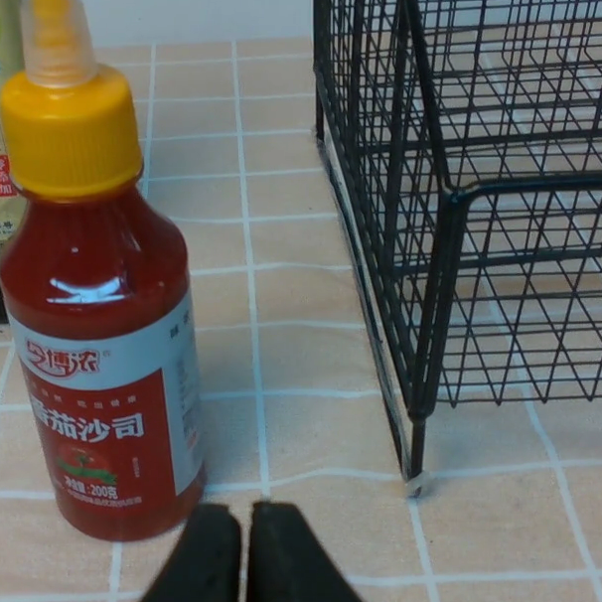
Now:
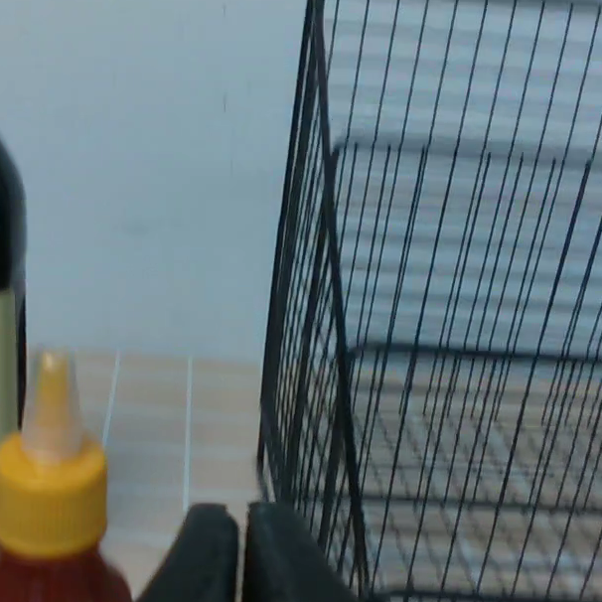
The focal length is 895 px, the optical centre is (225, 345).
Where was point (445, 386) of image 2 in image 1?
[524, 31]
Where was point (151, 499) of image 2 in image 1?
[207, 182]
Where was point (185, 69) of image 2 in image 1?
out of view
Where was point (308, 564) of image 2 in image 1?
on the gripper
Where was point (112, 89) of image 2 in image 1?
out of view
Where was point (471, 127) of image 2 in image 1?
out of view
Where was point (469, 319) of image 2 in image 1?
out of view
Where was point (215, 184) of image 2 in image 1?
out of view
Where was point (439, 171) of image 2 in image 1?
out of view
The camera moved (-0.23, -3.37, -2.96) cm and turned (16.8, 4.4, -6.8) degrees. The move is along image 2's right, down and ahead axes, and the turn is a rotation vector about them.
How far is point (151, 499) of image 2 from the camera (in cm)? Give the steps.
Match in image 1: (207, 182)
Lens distortion: small
Corrected for the turn = (207, 182) rotated by (-16.8, -4.4, 6.8) degrees = (142, 441)
Shift in y = 441 - 499 = -58 px
Pixels from centre = 441 - 345 = 96 px
Depth = (focal length × move down - pixels from centre × move ahead) / shift = (895 × (-3.37) - 96 × (-2.96)) / (-58) = (-3016.15 - (-284.16)) / (-58) = -2731.99 / (-58) = 47.1 cm
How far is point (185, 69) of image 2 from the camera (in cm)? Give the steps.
Match in image 1: out of view, so can't triangulate
Depth by eye ≈ 53.0 cm
